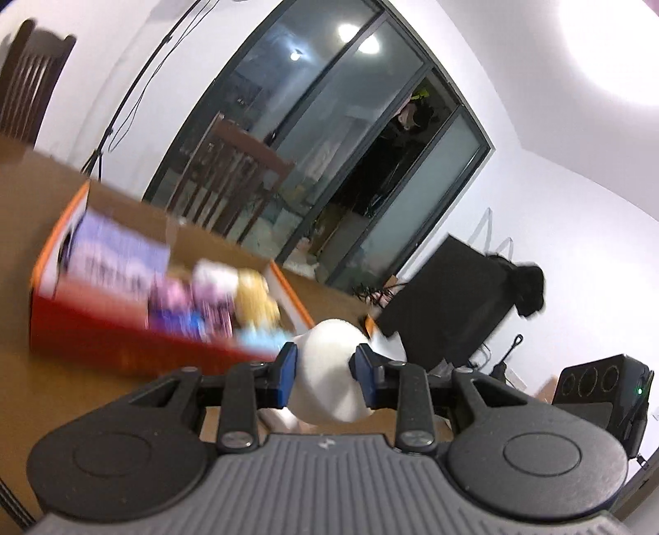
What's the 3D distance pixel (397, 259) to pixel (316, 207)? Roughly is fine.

approximately 1.1 metres

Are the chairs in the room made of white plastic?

No, they are brown wooden chairs.

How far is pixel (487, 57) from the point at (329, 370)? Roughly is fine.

approximately 2.8 metres

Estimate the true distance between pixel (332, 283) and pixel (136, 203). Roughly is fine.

approximately 2.5 metres

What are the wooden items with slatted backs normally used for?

Sitting.

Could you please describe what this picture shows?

A black and grey gripper holds a soft-looking white object above a brown table with an open box of assorted small items, in a white-walled room with wooden chairs and dark-framed glass panels.

